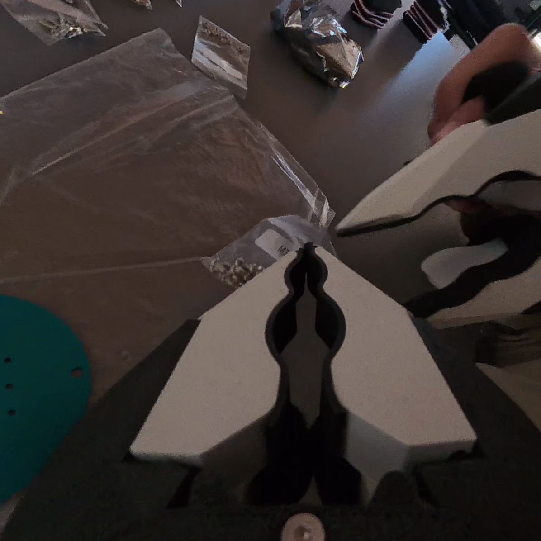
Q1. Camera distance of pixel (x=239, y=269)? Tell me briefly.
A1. Along the camera's viewing axis, pixel (x=239, y=269) is 6.3 in out.

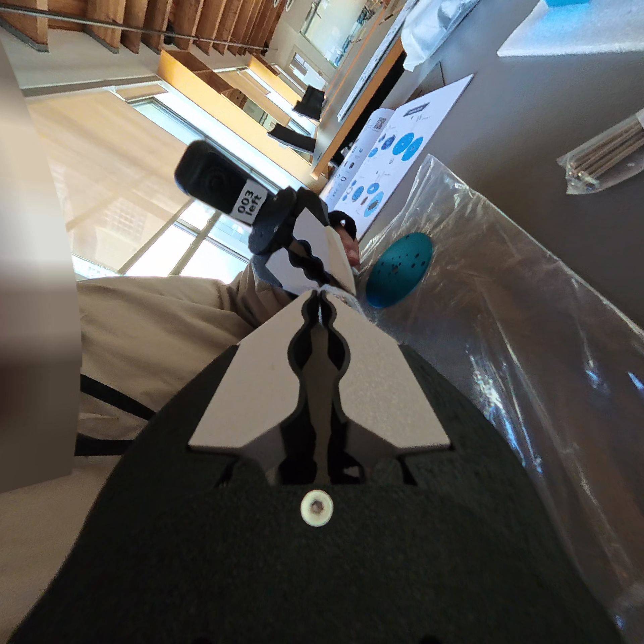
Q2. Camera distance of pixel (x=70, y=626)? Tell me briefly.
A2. Along the camera's viewing axis, pixel (x=70, y=626) is 1.5 in out.

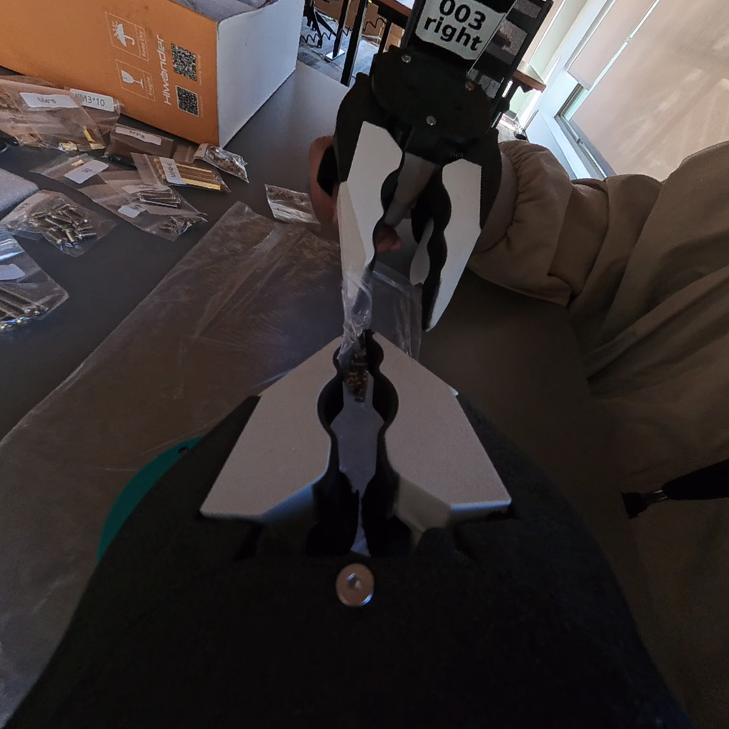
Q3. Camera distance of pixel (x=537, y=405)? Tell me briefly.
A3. Along the camera's viewing axis, pixel (x=537, y=405) is 9.9 in out.

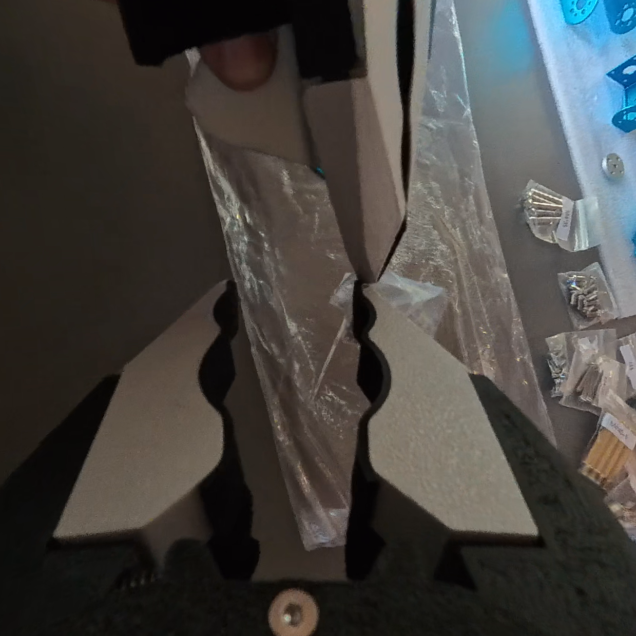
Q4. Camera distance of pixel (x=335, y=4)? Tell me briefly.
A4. Along the camera's viewing axis, pixel (x=335, y=4) is 3.1 in out.

